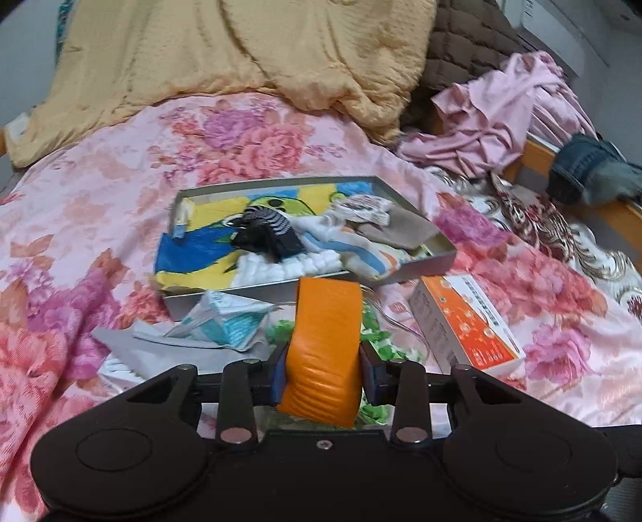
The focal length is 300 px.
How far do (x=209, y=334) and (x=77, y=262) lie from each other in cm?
20.3

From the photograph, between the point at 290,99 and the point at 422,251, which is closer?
the point at 422,251

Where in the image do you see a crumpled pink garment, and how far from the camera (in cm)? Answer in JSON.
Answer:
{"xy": [497, 120], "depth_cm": 50.1}

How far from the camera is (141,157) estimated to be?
46.4 cm

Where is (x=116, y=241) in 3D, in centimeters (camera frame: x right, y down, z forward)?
(-25.8, -4.4, 30.5)

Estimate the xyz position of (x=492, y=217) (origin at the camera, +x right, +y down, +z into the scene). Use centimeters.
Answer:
(28.3, -10.2, 44.4)

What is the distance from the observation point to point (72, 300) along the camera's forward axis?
21.5 centimetres

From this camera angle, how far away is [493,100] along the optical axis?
0.50m

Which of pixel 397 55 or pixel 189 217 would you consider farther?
pixel 397 55

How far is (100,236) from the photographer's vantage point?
30.7 cm

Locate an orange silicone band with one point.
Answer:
[326,345]

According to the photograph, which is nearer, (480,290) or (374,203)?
(480,290)

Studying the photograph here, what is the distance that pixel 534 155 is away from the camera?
477 mm

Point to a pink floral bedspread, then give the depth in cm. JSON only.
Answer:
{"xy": [100, 200], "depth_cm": 35.1}

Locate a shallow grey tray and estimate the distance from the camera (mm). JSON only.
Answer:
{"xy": [417, 265], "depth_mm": 344}

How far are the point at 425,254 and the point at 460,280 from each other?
5.8 cm

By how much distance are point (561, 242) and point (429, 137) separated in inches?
15.44

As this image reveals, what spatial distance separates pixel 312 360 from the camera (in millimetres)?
127

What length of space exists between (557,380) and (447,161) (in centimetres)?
48.3

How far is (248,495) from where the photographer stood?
0.143ft

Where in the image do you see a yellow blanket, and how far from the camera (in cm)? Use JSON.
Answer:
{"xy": [241, 52], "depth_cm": 62.0}

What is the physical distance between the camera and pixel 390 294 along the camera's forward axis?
1.127ft

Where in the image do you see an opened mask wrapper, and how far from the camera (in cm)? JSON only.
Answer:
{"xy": [224, 321], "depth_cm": 23.6}
